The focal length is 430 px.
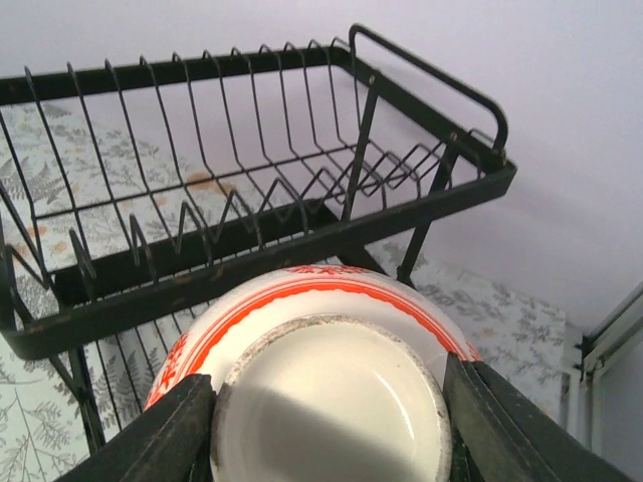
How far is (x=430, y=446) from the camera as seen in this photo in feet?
0.279

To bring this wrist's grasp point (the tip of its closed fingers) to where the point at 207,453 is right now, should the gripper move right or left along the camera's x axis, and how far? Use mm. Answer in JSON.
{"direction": "left", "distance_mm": 23}

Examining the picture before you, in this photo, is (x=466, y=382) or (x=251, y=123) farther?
(x=251, y=123)

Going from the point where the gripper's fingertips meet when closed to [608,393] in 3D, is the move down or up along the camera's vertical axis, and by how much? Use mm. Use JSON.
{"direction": "down", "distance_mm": 128}

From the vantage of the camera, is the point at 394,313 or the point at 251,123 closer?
the point at 394,313

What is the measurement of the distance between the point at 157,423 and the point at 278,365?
0.031 m

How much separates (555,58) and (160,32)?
438mm

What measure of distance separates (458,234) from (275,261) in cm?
37.5

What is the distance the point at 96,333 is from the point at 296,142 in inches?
16.22

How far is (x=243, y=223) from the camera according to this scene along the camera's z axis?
0.463 metres

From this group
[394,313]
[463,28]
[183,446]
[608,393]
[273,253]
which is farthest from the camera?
[608,393]

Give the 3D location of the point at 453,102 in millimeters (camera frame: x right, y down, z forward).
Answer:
(129, -135, 423)

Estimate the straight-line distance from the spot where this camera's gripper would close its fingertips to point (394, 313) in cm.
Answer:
3.1

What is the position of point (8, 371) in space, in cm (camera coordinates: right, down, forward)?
(-28.4, 11.8, 38.2)

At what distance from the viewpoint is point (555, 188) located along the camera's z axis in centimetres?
43.1

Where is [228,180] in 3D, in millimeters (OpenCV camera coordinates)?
(-133, -86, 614)

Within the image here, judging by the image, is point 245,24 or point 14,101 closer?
point 14,101

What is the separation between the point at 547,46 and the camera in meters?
0.362

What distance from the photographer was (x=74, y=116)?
2.262 ft

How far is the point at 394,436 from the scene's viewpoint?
89 millimetres

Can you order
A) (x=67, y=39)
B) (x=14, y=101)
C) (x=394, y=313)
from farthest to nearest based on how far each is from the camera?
1. (x=67, y=39)
2. (x=14, y=101)
3. (x=394, y=313)

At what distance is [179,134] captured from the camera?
0.617 meters

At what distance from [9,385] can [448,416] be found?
16.70 inches

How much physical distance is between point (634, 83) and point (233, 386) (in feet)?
1.343

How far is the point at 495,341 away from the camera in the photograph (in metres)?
0.467

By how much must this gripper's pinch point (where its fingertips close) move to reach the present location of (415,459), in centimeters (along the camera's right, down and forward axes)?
(1.8, 0.9, -0.9)

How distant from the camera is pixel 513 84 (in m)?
0.390
